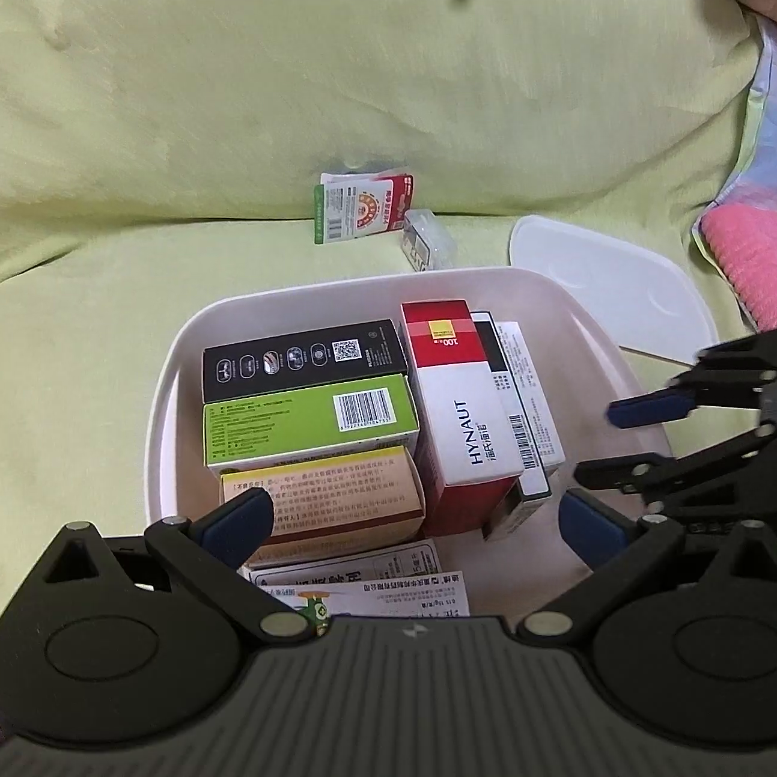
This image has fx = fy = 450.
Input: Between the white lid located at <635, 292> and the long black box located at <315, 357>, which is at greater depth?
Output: The white lid.
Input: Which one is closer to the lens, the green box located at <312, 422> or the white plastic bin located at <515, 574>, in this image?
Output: The green box.
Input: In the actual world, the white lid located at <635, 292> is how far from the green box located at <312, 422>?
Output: 454 mm.
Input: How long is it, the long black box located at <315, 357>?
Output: 125 mm.
